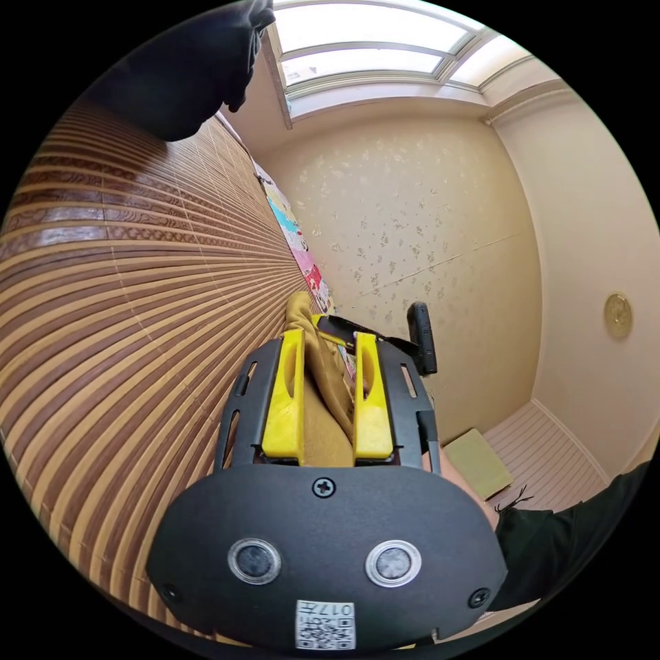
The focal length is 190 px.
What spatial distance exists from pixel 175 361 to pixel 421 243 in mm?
1932

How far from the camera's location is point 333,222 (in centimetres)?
159.3

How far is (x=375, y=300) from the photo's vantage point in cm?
178.3

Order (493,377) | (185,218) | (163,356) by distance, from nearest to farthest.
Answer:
(163,356) < (185,218) < (493,377)

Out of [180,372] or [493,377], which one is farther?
[493,377]

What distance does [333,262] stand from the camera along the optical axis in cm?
170.8

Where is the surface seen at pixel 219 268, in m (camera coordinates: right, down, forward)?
(-0.177, -0.106, 0.260)

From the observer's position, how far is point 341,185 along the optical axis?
58.17 inches

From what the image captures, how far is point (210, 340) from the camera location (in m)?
0.197

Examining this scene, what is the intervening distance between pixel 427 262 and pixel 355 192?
0.940 m

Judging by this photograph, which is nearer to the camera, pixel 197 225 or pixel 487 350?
pixel 197 225

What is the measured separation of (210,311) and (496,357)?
2.780 metres

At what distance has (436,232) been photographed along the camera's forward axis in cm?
152.2

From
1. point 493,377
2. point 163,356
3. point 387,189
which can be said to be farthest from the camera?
point 493,377

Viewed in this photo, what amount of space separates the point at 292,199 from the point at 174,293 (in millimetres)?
1866

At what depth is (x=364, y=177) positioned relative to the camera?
143.6 cm

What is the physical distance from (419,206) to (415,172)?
1.268 ft

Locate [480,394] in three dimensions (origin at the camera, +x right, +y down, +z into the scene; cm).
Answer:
(197.7, 77.7, 210.0)

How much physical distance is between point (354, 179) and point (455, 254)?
1.190 m

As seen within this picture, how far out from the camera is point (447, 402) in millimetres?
2165

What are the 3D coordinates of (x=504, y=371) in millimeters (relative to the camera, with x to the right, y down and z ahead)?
(2307, 464, 1983)

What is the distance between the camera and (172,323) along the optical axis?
151 millimetres

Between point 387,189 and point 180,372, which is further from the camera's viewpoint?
point 387,189
